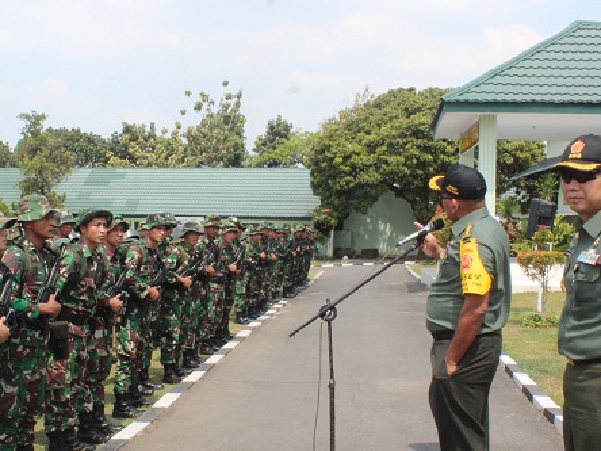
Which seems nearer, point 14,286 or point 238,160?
point 14,286

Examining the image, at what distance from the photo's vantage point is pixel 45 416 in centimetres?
643

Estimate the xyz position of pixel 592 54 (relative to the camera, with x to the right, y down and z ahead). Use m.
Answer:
(6.44, -3.76, 19.39)

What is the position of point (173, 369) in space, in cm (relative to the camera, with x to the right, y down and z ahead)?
(-152, 173, 1001)

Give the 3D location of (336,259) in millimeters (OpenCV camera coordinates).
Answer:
(1721, 1649, 40993)

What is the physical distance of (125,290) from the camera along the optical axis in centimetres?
785

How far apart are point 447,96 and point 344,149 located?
2065cm

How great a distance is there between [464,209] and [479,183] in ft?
0.55

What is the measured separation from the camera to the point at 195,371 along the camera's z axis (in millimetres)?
10523

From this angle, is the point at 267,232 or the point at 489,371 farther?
the point at 267,232

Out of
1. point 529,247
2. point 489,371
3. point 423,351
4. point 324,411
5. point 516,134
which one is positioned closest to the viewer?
point 489,371

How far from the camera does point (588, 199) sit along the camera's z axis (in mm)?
3852

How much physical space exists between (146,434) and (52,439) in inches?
41.0

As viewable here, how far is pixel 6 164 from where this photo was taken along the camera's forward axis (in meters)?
65.7

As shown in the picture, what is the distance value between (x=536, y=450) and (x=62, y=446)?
3.82 meters

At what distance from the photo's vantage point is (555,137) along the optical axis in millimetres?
22523

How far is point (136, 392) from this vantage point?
8384 mm

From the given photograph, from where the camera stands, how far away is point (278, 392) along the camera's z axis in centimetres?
932

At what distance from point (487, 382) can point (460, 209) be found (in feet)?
3.25

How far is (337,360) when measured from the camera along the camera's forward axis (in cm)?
1152

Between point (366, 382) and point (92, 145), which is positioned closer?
point (366, 382)

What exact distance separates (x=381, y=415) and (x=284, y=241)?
12.5m

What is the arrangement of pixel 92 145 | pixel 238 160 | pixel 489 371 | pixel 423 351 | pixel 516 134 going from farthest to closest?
1. pixel 92 145
2. pixel 238 160
3. pixel 516 134
4. pixel 423 351
5. pixel 489 371
